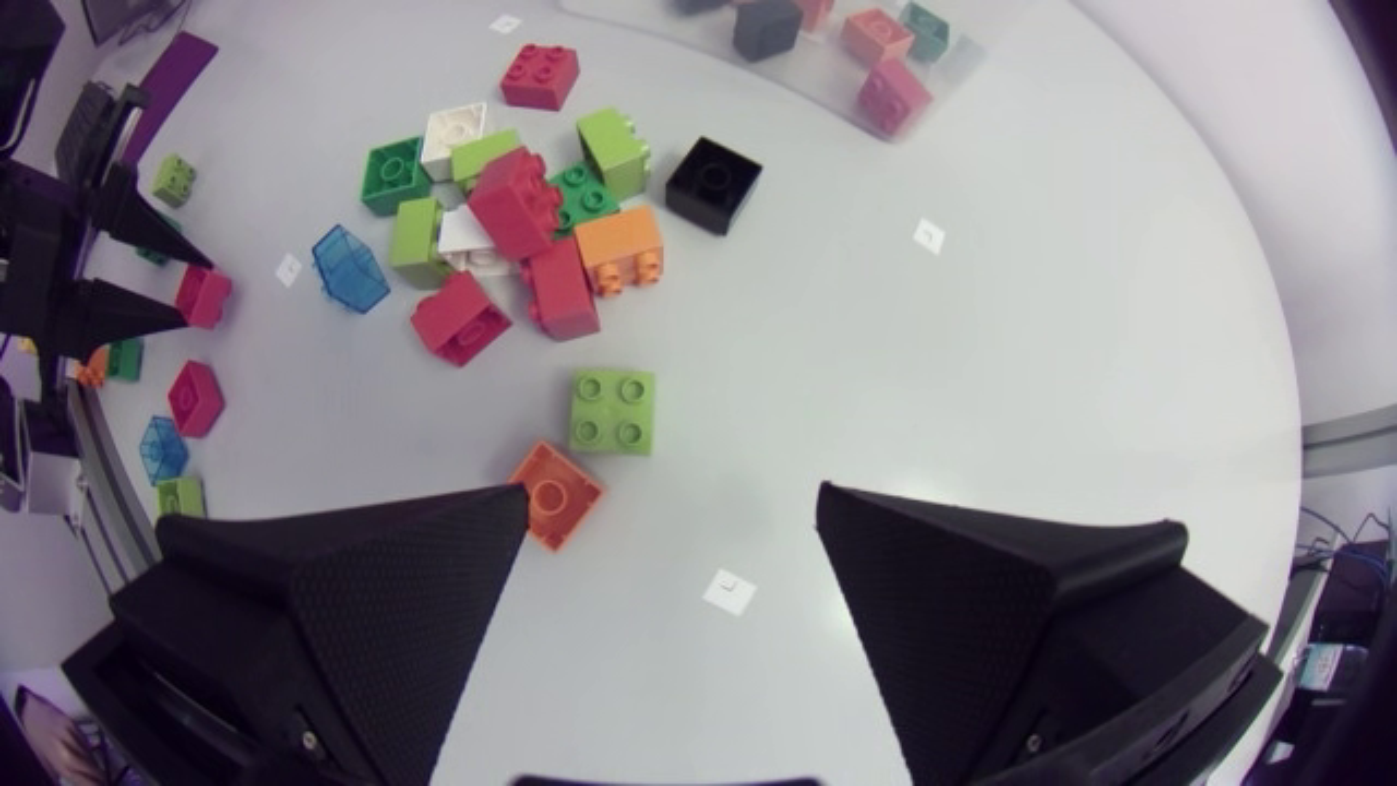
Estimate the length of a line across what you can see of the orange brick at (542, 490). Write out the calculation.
True size ≈ 3.2 cm
Edge pixels: (515, 467), (580, 522)
Size in pixels = √((580 - 515)² + (522 - 467)²) = 85 px
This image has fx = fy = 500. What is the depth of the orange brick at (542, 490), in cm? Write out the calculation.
Depth = focal length · true size / size in pixels = 500 · 3.2 / 85 = 18.8 cm
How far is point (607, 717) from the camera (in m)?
0.18
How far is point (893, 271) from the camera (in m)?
0.22
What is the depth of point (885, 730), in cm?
17.8
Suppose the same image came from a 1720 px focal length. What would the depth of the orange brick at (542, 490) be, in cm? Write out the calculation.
Depth = focal length · true size / size in pixels = 1720 · 3.2 / 85 = 64.8 cm
